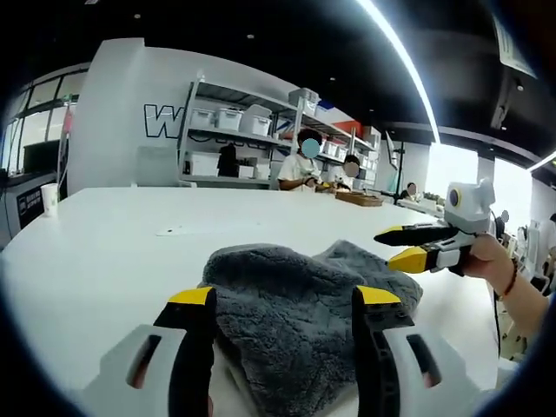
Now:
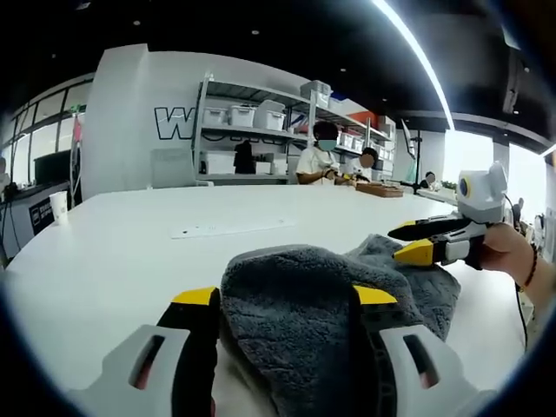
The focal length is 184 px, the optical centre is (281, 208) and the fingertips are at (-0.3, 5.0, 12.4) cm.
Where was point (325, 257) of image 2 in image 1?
[289, 255]
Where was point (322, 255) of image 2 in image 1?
[287, 254]
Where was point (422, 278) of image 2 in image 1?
[381, 280]
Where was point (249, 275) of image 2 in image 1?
[227, 266]
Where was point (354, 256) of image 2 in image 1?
[321, 258]
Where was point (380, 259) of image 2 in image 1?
[344, 262]
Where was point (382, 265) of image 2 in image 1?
[345, 267]
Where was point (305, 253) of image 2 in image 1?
[272, 250]
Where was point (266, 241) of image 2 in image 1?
[242, 240]
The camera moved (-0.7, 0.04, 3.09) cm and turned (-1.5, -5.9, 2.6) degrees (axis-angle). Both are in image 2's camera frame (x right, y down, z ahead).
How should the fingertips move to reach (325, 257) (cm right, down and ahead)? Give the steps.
Match in image 1: (289, 255)
Lens distortion: too large to triangulate
Estimated depth: about 13.3 cm
Right of the camera: about 3.3 cm
Down from the camera: about 3.7 cm
From the fingertips = (right, down, depth) - fingertips = (3.3, 3.7, 13.3) - (-0.3, 5.0, 12.4) = (3.6, -1.3, 0.9) cm
Between the fingers? maybe
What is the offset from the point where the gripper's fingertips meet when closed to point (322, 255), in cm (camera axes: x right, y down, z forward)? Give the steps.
Match in image 1: (287, 254)
Lens distortion: too large to triangulate
Estimated depth: about 13.4 cm
Right of the camera: about 3.1 cm
Down from the camera: about 3.6 cm
From the fingertips = (right, down, depth) - fingertips = (3.1, 3.6, 13.4) - (-0.3, 5.0, 12.4) = (3.4, -1.4, 1.0) cm
Between the fingers? maybe
